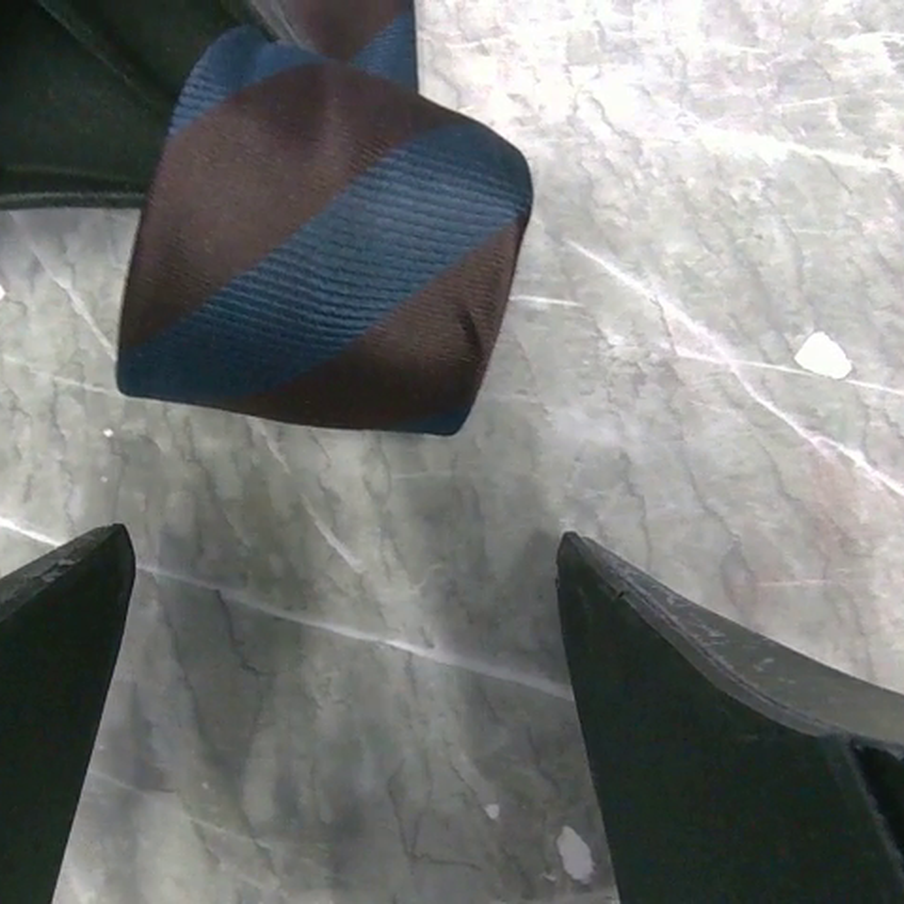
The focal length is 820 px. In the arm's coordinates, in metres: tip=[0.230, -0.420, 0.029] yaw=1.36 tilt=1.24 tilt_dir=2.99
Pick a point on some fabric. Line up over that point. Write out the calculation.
Fabric: at (341, 198)
Spot straight below the gripper: (355, 567)
Error right in the image ~ 0.008 m
Error up in the image ~ 0.041 m
Image right, in the arm's axes = (cos(yaw), sin(yaw)) = (cos(1.36), sin(1.36)) = (0.209, 0.978)
Image up, in the arm's axes = (-sin(yaw), cos(yaw)) = (-0.978, 0.209)
Move = error right * image right + error up * image up = 0.008 * (0.209, 0.978) + 0.041 * (-0.978, 0.209) = (-0.038, 0.016) m
Target = tip + move = (0.230, -0.420) + (-0.038, 0.016) = (0.192, -0.404) m
Distance to move = sqrt((-0.038)**2 + 0.016**2) = 0.041 m
Lined up to begin with (within 0.02 m)? 0.041 >= 0.02, so no
